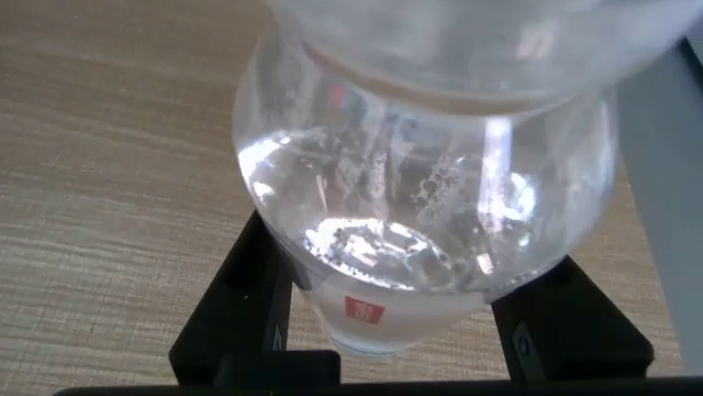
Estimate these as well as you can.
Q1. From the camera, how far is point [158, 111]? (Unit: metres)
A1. 0.218 m

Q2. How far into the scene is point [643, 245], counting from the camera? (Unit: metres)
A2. 0.251 m

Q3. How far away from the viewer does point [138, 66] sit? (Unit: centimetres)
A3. 22.9 cm

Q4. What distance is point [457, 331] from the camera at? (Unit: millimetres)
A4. 197 mm

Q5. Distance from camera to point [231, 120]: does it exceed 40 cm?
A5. No

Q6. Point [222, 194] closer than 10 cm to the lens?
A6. No

